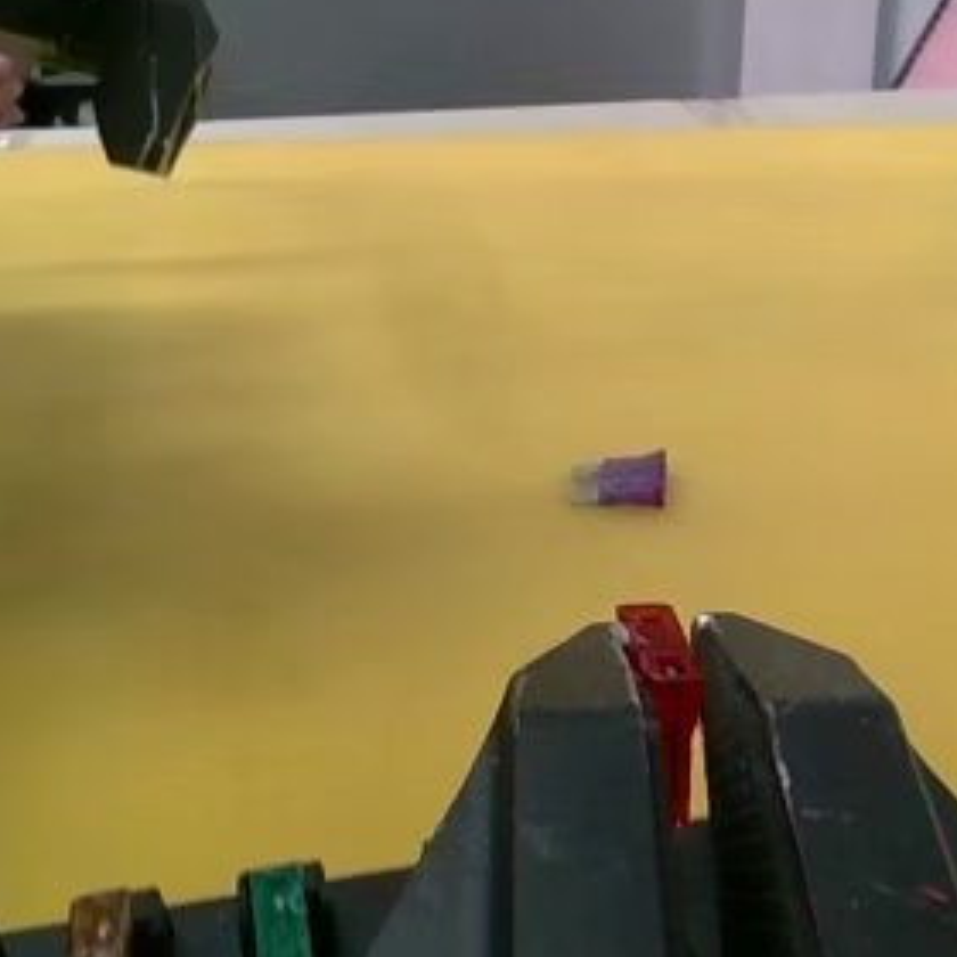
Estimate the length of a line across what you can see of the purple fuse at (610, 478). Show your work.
Actual size ~ 1.8 cm
Opposite edges: (572, 478), (664, 478)
Apparent size = 664 - 572 = 92 px
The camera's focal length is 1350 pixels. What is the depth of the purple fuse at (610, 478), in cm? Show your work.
Depth = focal length * actual size / apparent size = 1350 * 1.8 / 92 = 26.4 cm
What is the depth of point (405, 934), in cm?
6.7
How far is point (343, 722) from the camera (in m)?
0.186
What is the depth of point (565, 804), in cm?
7.2
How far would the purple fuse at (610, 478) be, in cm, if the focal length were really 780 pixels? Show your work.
Depth = focal length * actual size / apparent size = 780 * 1.8 / 92 = 15.3 cm
